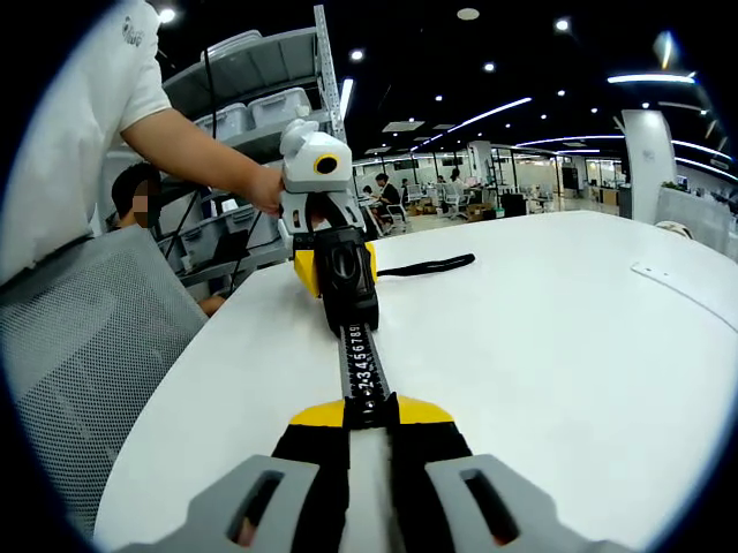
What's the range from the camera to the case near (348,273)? 195 mm.
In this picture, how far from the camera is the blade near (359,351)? 161 mm.
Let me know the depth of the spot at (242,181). 298 mm.
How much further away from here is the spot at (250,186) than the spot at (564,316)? 139 mm.
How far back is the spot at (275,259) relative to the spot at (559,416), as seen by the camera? 893 mm.
